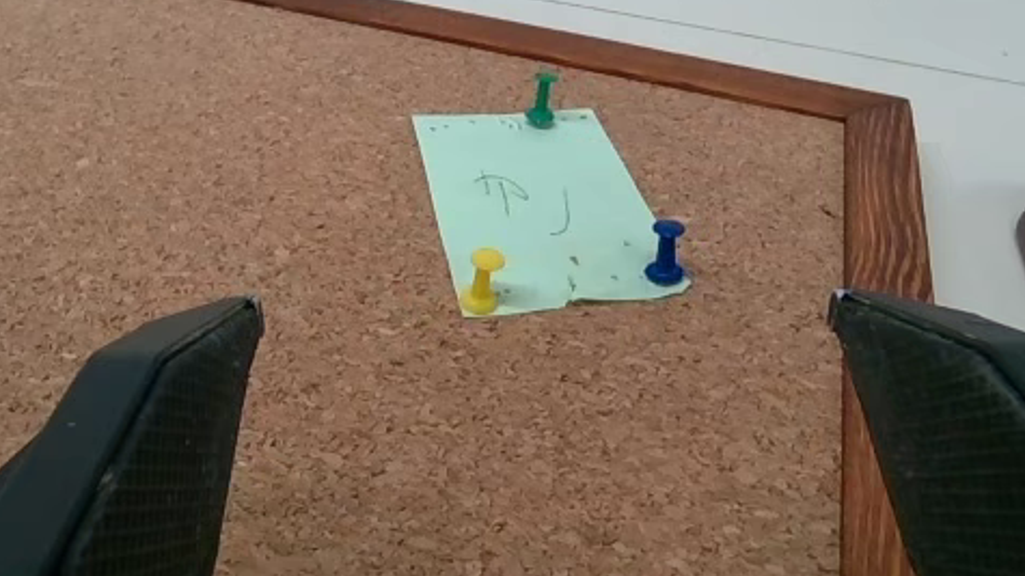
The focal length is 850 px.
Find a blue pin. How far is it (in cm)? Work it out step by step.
Location: (665, 253)
Edges: (664, 218), (664, 285)
Size in the image = 285 - 218 = 67 px
Actual size ≈ 1.4 cm
Depth = focal length × actual size / size in the image = 850 × 1.4 / 67 = 17.8 cm
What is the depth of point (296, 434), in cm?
14.8
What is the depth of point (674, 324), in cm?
17.4
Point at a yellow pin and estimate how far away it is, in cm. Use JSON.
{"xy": [484, 279], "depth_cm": 17.0}
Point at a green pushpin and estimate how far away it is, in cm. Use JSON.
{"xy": [542, 98], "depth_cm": 22.8}
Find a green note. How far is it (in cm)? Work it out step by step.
Location: (542, 212)
Edges: (439, 219), (640, 196)
Size in the image = √((640 - 439)² + (219 - 196)²) = 202 px
Actual size ≈ 5.0 cm
Depth = focal length × actual size / size in the image = 850 × 5.0 / 202 = 21.0 cm
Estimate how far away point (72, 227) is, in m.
0.19
